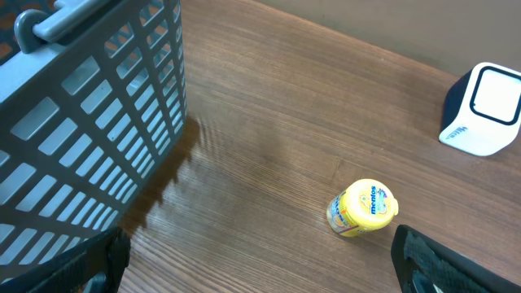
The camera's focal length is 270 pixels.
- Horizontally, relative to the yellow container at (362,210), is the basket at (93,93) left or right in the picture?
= left
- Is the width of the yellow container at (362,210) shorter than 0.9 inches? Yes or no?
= No
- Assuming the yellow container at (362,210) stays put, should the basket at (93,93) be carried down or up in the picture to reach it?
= down
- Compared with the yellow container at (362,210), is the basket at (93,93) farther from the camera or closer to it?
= closer
